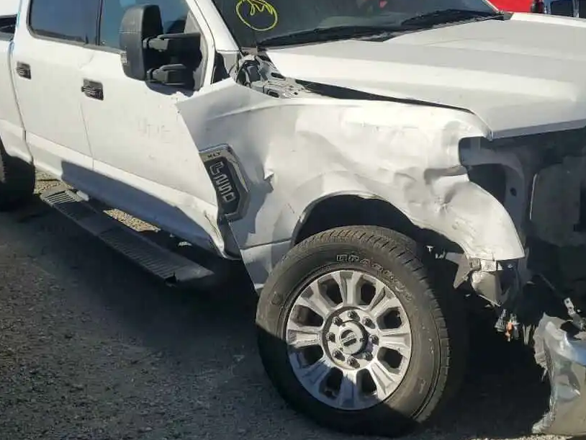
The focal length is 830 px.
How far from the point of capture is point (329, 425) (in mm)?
3419

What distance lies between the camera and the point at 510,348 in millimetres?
4010

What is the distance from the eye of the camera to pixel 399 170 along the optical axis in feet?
9.77

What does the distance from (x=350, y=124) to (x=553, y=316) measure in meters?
1.02

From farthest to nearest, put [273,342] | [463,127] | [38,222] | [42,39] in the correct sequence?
1. [38,222]
2. [42,39]
3. [273,342]
4. [463,127]

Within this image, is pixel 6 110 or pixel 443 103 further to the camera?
pixel 6 110

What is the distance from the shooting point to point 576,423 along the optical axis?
2.65m

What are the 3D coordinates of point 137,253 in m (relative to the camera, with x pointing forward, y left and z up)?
(4.64, 0.85, -0.18)

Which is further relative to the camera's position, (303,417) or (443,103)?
(303,417)

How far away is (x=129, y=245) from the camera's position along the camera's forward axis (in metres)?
4.81

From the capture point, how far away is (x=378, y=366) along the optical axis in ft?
10.8

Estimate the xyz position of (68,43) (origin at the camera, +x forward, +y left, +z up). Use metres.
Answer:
(5.03, 1.33, 1.05)

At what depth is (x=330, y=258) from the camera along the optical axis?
3301mm

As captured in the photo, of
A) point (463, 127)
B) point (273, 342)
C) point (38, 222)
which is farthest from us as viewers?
point (38, 222)

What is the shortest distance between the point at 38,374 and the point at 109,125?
53.2 inches

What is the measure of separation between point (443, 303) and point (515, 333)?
29 centimetres

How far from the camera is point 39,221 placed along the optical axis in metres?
6.68

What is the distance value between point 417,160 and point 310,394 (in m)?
1.14

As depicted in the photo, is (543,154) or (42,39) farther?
(42,39)

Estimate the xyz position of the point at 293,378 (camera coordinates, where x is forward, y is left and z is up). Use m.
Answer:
(3.48, 0.00, -0.66)

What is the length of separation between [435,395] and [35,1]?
3.92 metres

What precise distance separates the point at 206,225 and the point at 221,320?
766 millimetres

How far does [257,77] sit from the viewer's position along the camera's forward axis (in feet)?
11.5
